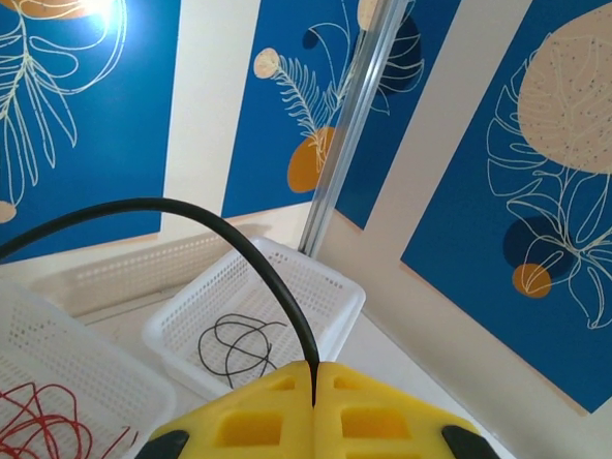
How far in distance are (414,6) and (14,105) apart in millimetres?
652

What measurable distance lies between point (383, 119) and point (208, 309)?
0.508 metres

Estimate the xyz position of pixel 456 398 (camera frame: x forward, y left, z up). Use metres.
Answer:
(0.826, -0.310, -0.348)

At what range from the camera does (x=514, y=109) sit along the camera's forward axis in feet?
2.131

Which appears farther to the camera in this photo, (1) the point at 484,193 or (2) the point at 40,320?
(1) the point at 484,193

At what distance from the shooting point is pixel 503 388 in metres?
0.748

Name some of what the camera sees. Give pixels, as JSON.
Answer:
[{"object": "cable", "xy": [241, 246]}]

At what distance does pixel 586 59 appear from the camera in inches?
22.36

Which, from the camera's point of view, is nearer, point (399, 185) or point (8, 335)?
point (8, 335)

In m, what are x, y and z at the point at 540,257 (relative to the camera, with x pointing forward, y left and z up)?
(0.662, -0.386, -0.047)

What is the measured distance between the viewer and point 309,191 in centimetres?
94.9

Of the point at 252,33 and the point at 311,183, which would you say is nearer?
the point at 252,33

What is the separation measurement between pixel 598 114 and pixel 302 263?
541 millimetres

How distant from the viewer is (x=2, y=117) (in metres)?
0.477

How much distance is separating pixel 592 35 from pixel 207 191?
2.105 feet

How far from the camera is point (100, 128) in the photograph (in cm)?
55.9

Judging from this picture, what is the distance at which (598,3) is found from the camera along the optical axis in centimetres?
54.7

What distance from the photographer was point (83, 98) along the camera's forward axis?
522 mm
